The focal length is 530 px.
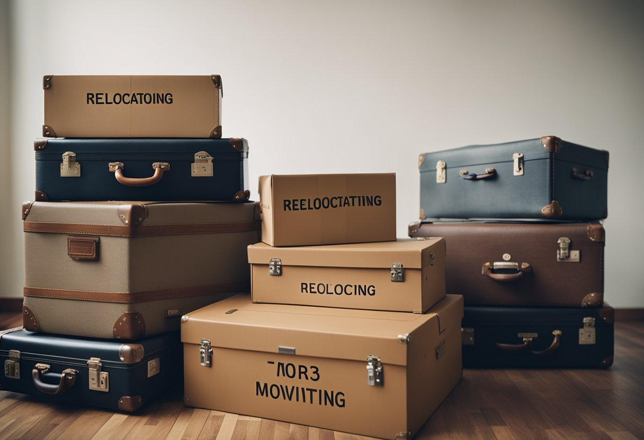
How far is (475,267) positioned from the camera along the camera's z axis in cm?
231

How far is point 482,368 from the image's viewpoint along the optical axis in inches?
91.2

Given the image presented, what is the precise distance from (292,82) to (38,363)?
2.04 meters

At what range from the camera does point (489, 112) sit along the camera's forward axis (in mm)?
3143

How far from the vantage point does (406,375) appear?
1550 millimetres

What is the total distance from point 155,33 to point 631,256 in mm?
3131

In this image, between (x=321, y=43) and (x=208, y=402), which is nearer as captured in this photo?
(x=208, y=402)

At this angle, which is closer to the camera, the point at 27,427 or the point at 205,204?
the point at 27,427

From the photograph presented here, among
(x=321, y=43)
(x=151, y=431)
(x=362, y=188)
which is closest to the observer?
(x=151, y=431)

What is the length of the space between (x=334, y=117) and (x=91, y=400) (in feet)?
6.67

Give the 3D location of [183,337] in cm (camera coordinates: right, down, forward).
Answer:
(-48, 41, 187)

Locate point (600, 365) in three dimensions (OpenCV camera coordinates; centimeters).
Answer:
(118, 62, 227)

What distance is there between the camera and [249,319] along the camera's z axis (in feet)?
5.89

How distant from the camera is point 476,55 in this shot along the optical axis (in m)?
3.14

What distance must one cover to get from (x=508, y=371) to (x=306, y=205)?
1.13 metres

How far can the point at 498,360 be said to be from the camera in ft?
7.52

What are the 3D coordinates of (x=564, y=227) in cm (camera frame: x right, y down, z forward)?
(103, 3, 226)

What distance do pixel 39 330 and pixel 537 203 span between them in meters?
2.03

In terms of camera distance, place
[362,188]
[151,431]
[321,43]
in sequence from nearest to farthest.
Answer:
[151,431], [362,188], [321,43]

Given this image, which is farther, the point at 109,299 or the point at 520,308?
the point at 520,308

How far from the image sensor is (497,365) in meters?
2.30

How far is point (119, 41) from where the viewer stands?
3.23 metres

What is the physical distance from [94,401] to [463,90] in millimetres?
2504
